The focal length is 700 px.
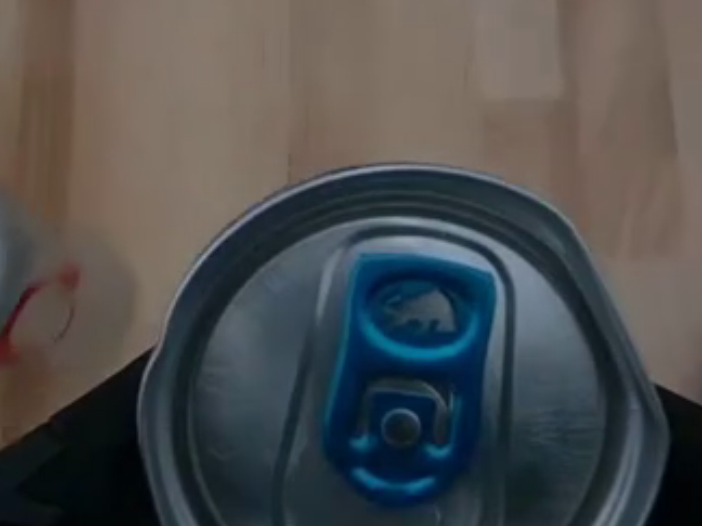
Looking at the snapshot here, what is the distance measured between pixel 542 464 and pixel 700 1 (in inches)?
13.92

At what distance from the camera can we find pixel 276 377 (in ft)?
0.25

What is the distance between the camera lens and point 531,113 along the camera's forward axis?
345mm

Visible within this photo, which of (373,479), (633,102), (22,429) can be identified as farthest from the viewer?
(633,102)

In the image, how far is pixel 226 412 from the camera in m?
0.07

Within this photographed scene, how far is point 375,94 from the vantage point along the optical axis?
0.35 m

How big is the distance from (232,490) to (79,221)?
0.29 metres

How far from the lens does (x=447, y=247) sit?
0.259 ft

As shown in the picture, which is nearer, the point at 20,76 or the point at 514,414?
the point at 514,414

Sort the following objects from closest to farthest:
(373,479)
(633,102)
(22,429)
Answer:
(373,479) → (22,429) → (633,102)

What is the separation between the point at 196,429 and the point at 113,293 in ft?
0.89

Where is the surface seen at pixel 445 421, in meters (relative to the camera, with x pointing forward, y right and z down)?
(0.074, 0.010, 0.016)

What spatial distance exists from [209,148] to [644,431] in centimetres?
29.4

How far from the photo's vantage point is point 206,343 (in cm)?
7.7

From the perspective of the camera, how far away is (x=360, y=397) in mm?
74

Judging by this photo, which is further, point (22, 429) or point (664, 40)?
point (664, 40)

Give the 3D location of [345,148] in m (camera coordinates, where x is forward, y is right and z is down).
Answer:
(0.341, -0.003, -0.056)

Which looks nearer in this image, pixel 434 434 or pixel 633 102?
pixel 434 434

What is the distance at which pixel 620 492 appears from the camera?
0.07m

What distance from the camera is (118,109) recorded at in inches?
13.55

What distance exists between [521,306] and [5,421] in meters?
0.31

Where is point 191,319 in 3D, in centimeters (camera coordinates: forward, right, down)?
(7.7, -1.8, 0.6)

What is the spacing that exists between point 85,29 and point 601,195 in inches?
10.65
